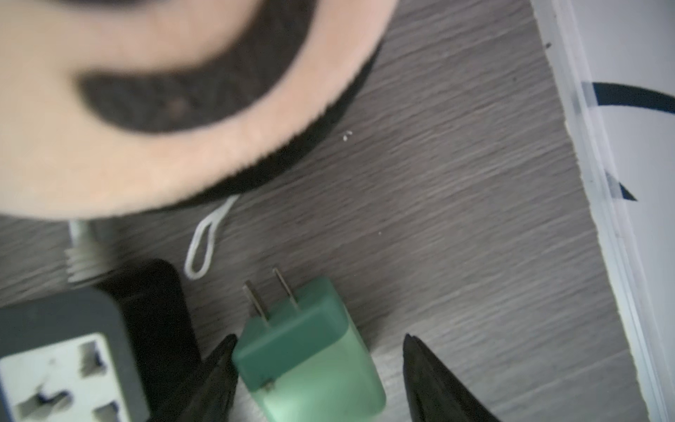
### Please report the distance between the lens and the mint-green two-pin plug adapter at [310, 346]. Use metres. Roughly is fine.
roughly 0.08 m

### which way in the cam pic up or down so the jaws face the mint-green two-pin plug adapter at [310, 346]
up

